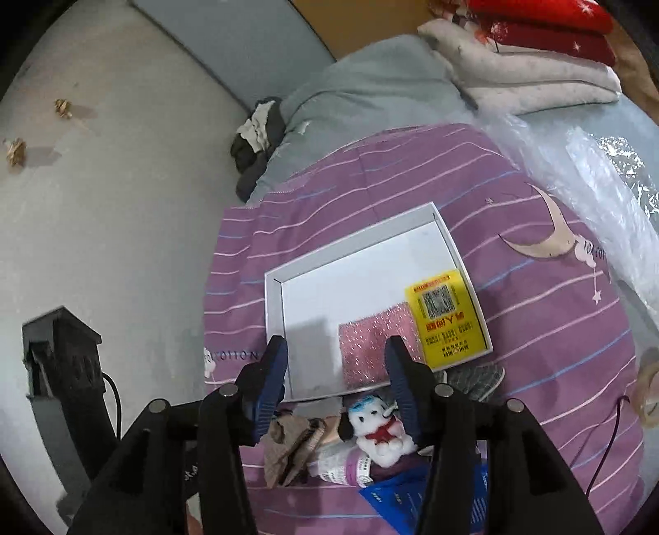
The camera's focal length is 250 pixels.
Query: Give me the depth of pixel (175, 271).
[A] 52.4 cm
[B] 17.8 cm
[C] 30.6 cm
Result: A
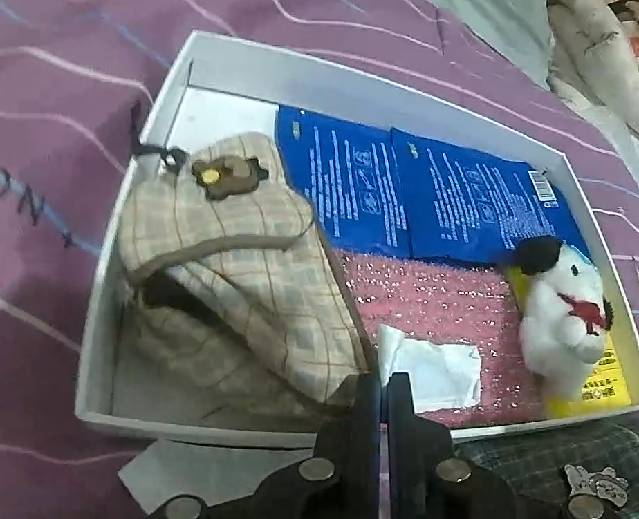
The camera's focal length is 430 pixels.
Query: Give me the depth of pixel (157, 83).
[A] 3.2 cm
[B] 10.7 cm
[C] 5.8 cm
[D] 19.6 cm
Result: D
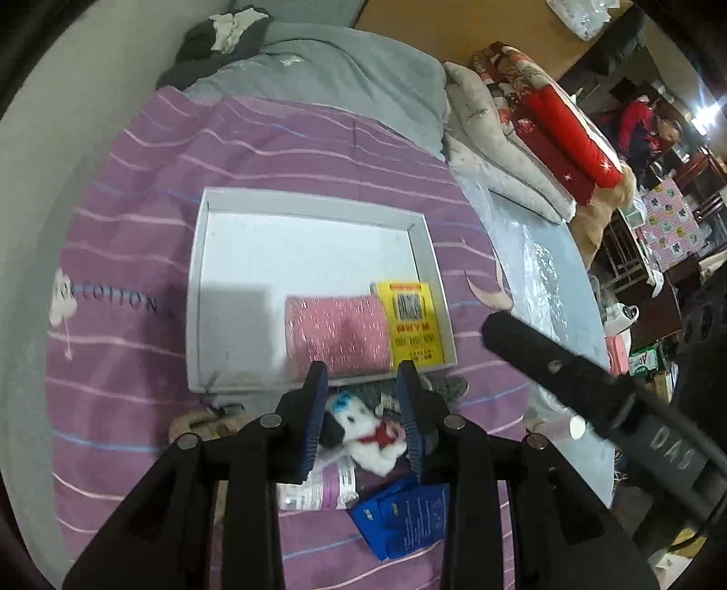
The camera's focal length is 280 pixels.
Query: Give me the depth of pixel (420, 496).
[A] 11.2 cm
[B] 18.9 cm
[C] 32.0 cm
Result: B
